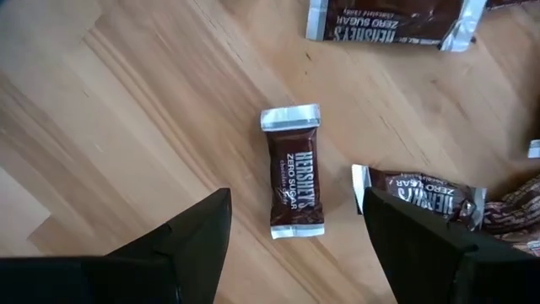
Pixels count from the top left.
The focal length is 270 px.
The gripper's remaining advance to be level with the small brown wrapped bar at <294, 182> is 4.5 cm.
